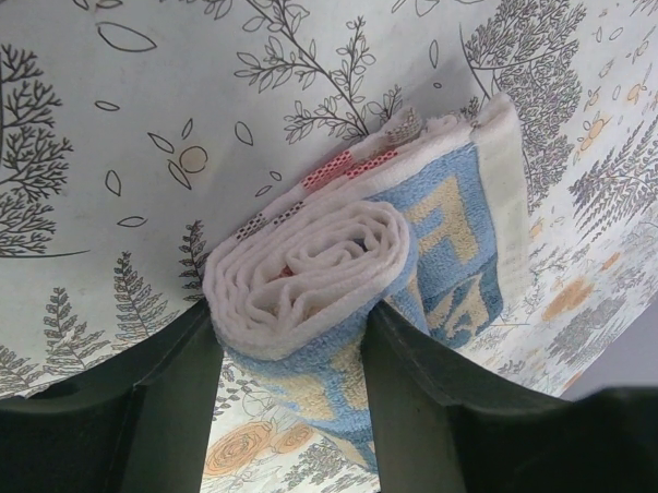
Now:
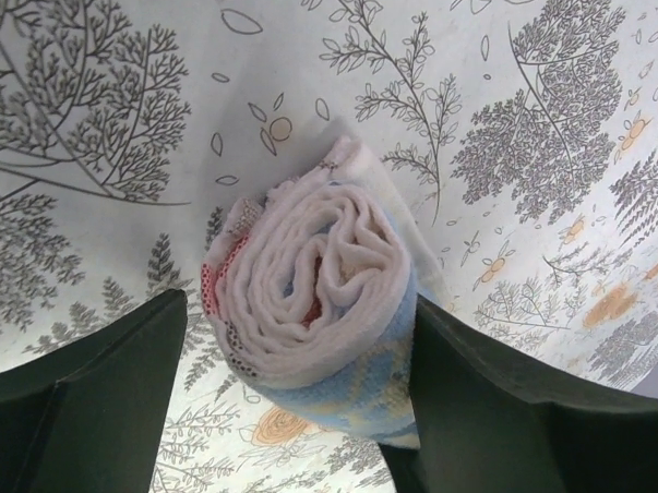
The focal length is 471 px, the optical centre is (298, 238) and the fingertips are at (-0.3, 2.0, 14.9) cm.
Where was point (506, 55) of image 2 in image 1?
[458, 60]
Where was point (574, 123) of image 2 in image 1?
[532, 128]
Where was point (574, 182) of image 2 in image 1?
[533, 187]
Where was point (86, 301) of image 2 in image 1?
out of view
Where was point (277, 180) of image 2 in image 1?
[196, 217]
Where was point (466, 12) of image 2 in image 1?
[411, 14]
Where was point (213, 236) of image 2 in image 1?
[124, 283]
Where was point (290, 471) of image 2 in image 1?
out of view
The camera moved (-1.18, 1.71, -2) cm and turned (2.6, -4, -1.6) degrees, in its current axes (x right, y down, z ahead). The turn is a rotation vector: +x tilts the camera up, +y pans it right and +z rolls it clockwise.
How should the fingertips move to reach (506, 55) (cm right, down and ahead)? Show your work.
Same point in image 1: (458, 60)
Lens distortion: small
Corrected for the turn = (458, 60) rotated by (-2.6, 4, 1.6) degrees = (497, 85)
Shift in y = 85 - 55 = 30 px
Pixels from centre = 85 - 238 = -153 px
Depth = (focal length × move down - pixels from centre × move ahead) / shift = (471 × 1.71 - (-153) × (-2)) / 30 = (805.41 - 306) / 30 = 499.41 / 30 = 16.6 cm
Right of the camera = (x - centre x) × depth / focal length = (506 - 298) × 16.6 / 471 = 7.3 cm
Down from the camera = (y - centre y) × depth / focal length = (55 - 238) × 16.6 / 471 = -6.4 cm
Offset = (right, down, depth) - fingertips = (7.3, -6.4, 16.6) - (-0.3, 2.0, 14.9) = (7.6, -8.4, 1.7) cm
Between the fingers? no
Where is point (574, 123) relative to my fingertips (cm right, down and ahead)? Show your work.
Same point in image 1: (532, 128)
Lens distortion: small
Corrected for the turn = (532, 128) rotated by (-2.6, 4, 1.6) degrees = (575, 154)
Shift in y = 154 - 123 = 31 px
Pixels from centre = 154 - 238 = -84 px
Depth = (focal length × move down - pixels from centre × move ahead) / shift = (471 × 1.71 - (-84) × (-2)) / 31 = (805.41 - 168) / 31 = 637.41 / 31 = 20.6 cm
Right of the camera = (x - centre x) × depth / focal length = (574 - 298) × 20.6 / 471 = 12.1 cm
Down from the camera = (y - centre y) × depth / focal length = (123 - 238) × 20.6 / 471 = -5.0 cm
Offset = (right, down, depth) - fingertips = (12.1, -5.0, 20.6) - (-0.3, 2.0, 14.9) = (12.4, -7.0, 5.7) cm
Between the fingers? no
